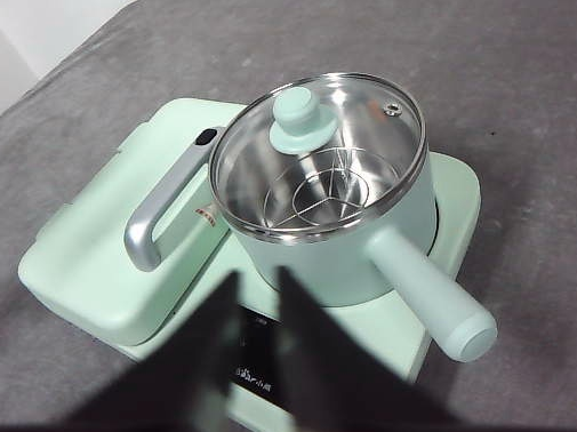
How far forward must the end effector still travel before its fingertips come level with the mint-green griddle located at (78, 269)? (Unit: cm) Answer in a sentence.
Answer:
Measured along the approach axis, the fingertips are short of the mint-green griddle located at (78, 269) by 27.0 centimeters.
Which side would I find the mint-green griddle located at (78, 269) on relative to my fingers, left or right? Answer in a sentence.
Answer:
With respect to the fingers, the mint-green griddle located at (78, 269) is located on the left.
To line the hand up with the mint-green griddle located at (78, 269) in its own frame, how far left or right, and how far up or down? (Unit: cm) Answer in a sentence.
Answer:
The sideways and vertical offset from the gripper's axis to the mint-green griddle located at (78, 269) is 15.0 centimeters to the left and 17.0 centimeters down.
